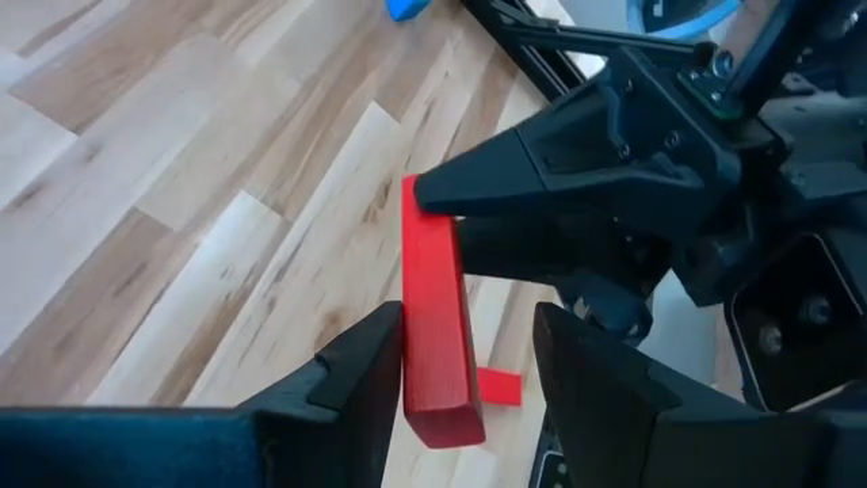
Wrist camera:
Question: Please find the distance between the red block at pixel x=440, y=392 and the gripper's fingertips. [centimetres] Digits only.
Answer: 2.3

